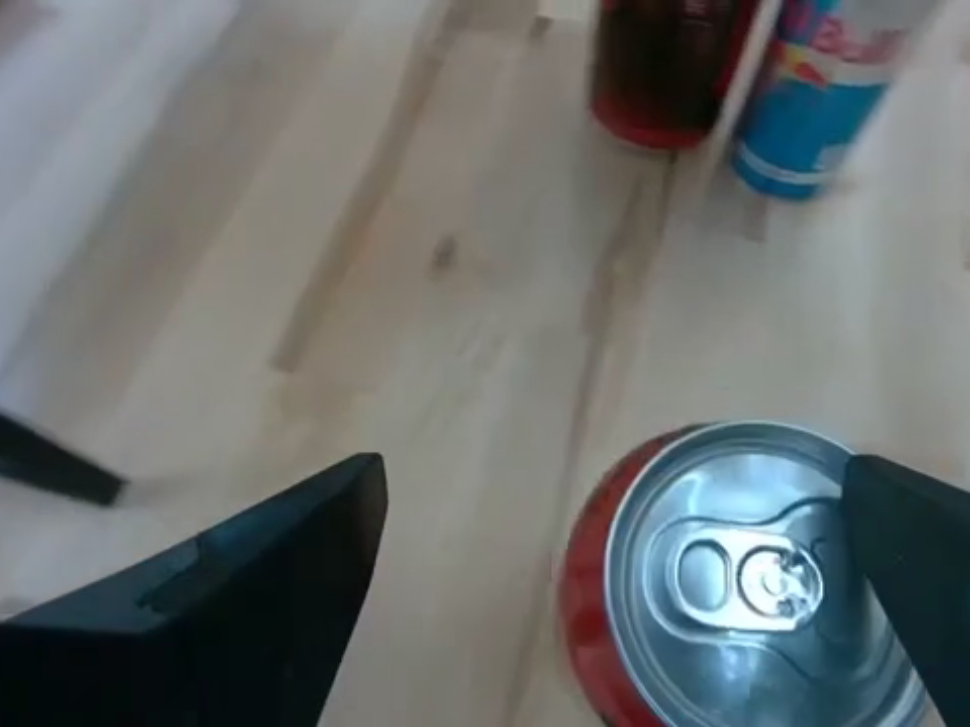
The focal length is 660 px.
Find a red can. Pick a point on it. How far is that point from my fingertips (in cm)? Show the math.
Where the fingertips would meet: pixel (618, 484), depth: about 11.0 cm
Red can: pixel (669, 41), depth: about 24.4 cm
Forward = object depth - fingertip depth = 24.4 - 11.0 = 13.4 cm
Right of the fingertips: about 3.2 cm
Down from the fingertips: about -14.2 cm
Straight-line distance = sqrt(forward^2 + right^2 + down^2) = sqrt(13.4^2 + 3.2^2 + (-14.2)^2) = 19.8 cm
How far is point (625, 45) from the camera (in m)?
0.26
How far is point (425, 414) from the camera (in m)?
0.24
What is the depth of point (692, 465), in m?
0.11
